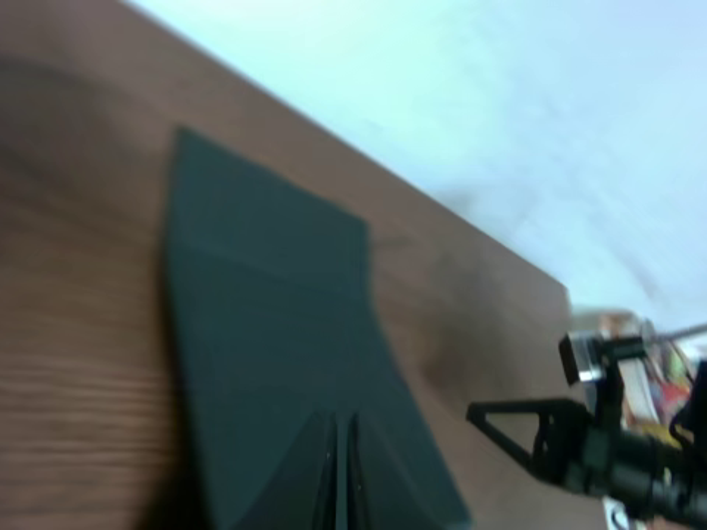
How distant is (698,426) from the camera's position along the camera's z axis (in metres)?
0.34

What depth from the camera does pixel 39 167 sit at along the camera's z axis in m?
0.23

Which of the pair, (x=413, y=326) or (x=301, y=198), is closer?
(x=301, y=198)

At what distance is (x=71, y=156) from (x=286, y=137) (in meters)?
0.17

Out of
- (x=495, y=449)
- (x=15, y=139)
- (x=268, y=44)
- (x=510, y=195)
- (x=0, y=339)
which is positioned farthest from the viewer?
(x=510, y=195)

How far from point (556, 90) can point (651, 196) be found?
30.2 cm

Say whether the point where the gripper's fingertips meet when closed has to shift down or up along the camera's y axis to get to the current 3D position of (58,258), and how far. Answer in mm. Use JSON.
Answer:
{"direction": "up", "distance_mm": 37}

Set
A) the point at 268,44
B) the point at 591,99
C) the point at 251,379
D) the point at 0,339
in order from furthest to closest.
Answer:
1. the point at 591,99
2. the point at 268,44
3. the point at 251,379
4. the point at 0,339

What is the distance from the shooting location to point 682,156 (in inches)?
22.45

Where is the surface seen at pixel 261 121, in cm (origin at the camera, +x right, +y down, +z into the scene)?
(-7.0, -10.9, 36.3)

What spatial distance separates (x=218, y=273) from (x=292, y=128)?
0.15 metres

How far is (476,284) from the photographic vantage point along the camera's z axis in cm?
62.0

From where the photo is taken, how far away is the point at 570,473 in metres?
0.34

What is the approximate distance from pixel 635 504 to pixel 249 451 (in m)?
0.28

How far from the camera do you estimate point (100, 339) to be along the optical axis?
9.10 inches

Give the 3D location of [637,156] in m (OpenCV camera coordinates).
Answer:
(0.328, -0.125, 0.560)

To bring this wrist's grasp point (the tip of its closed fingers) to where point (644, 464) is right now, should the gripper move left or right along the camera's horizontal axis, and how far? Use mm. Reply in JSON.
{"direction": "right", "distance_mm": 208}

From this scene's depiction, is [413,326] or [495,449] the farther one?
[495,449]

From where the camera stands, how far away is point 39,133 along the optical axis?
0.23 metres

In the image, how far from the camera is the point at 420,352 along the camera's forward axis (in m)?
0.47

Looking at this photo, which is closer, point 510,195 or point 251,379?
point 251,379

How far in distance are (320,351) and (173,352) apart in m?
0.10

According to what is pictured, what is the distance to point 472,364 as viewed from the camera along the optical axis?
0.56m

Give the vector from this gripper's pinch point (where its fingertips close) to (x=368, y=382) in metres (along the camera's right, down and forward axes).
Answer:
(0.015, 0.050, 0.249)

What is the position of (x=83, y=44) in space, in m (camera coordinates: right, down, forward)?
(-0.150, -0.122, 0.259)

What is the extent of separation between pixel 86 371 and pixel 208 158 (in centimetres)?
15.4

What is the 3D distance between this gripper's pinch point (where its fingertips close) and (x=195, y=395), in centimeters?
17.1
